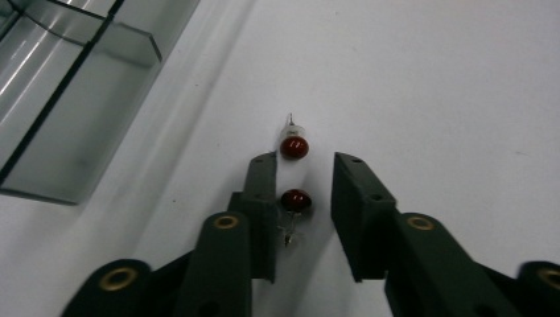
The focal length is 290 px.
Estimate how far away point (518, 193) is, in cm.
12.5
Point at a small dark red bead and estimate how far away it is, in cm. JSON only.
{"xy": [295, 147], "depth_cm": 11.0}
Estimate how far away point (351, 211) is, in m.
0.077
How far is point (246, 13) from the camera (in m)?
0.138
